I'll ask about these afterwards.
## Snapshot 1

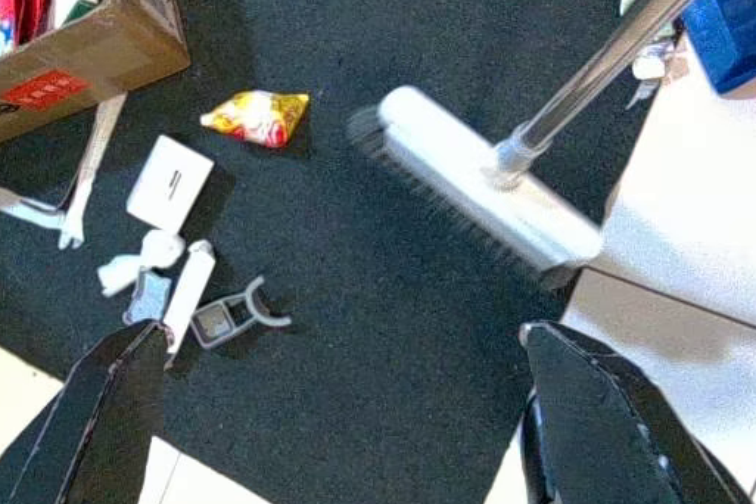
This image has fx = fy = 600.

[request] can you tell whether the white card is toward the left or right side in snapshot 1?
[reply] left
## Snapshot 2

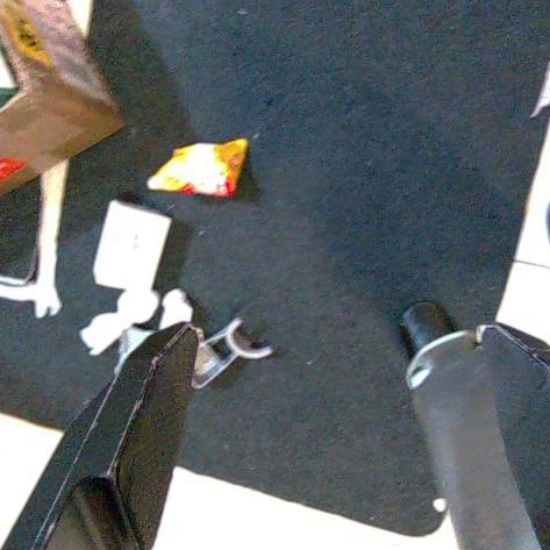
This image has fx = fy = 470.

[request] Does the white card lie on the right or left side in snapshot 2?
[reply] left
